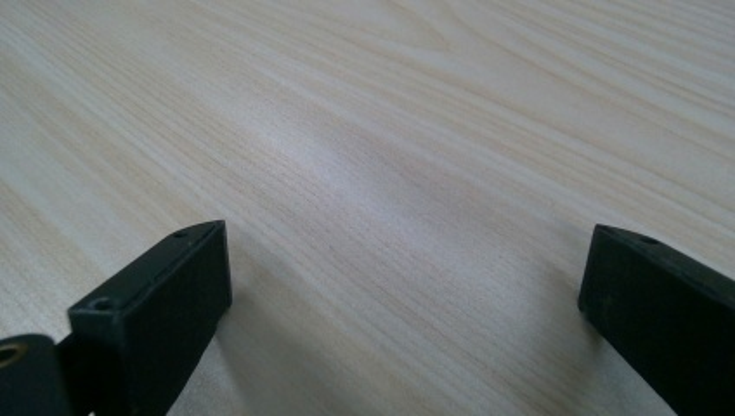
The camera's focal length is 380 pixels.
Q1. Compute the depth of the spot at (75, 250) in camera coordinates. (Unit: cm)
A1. 10.5 centimeters from the camera.

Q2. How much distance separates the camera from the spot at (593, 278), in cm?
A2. I'd estimate 8.0 centimeters.

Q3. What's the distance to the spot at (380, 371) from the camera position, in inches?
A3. I'd say 3.6 inches.

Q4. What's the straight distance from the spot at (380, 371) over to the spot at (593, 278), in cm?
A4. Roughly 5.3 centimeters.

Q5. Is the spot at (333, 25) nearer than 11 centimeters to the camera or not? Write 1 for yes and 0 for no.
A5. 0

